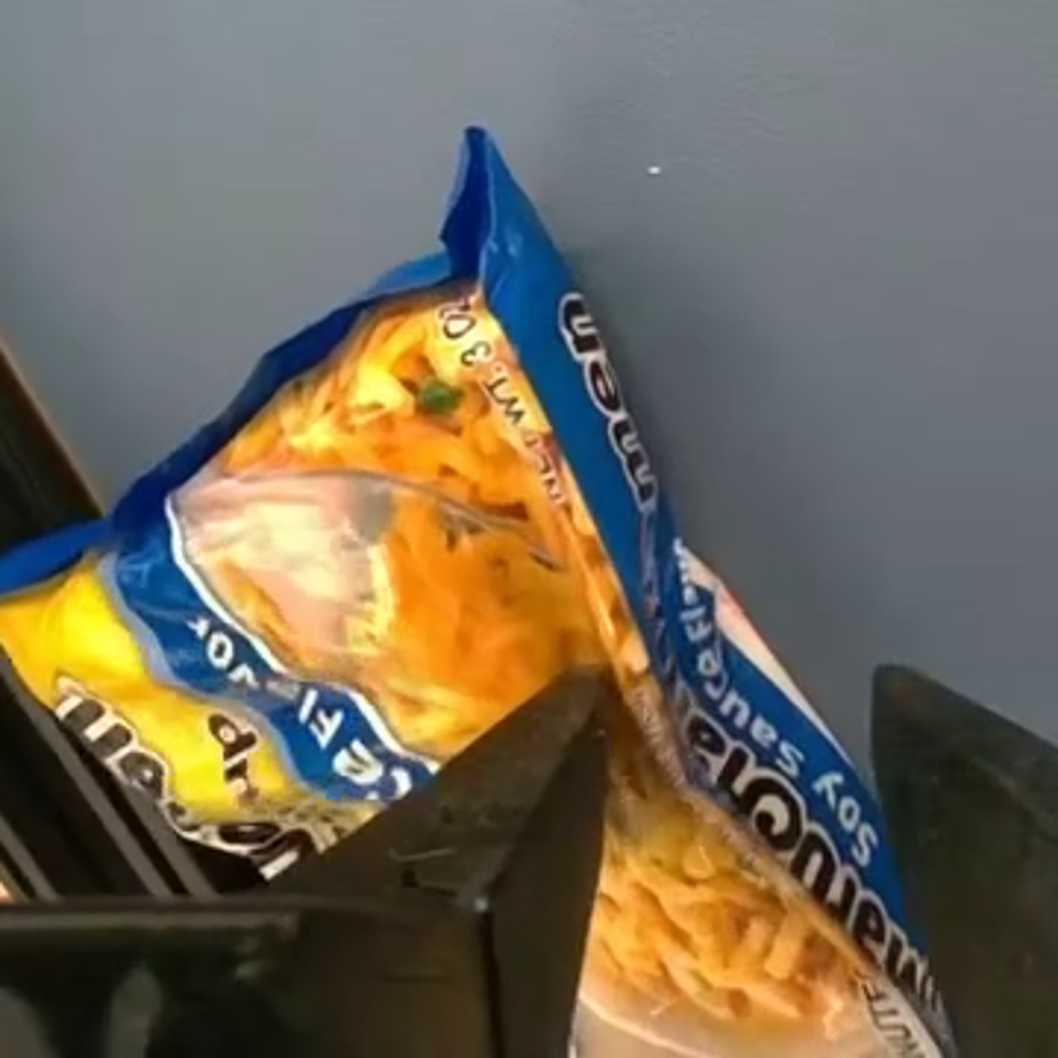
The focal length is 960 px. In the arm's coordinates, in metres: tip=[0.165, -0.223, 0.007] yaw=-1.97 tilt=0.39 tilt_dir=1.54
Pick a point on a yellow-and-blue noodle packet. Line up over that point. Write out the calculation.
Yellow-and-blue noodle packet: at (398, 559)
Going straight down, the gripper lands at: (743, 704)
Offset right in the picture ≈ -0.036 m
Offset up in the picture ≈ 0.018 m
Picture right, in the arm's axes = (cos(yaw), sin(yaw)) = (cos(-1.97), sin(-1.97)) = (-0.389, -0.921)
Picture up, in the arm's axes = (-sin(yaw), cos(yaw)) = (0.921, -0.389)
Move = offset right × picture right + offset up × picture up = -0.036 × (-0.389, -0.921) + 0.018 × (0.921, -0.389) = (0.031, 0.026) m
Target = tip + move = (0.165, -0.223) + (0.031, 0.026) = (0.196, -0.197) m
Distance to move = √(0.031² + 0.026²) = 0.040 m
Already lined up (within 0.02 m)? 0.040 ≥ 0.02, so no
